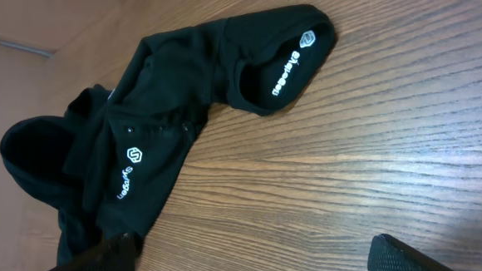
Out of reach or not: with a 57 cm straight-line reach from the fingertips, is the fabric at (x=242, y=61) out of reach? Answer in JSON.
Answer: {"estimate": false}
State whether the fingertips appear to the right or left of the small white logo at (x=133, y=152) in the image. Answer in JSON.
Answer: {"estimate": "right"}
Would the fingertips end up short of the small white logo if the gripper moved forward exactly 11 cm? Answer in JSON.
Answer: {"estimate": true}
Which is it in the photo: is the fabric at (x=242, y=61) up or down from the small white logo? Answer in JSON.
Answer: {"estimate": "up"}
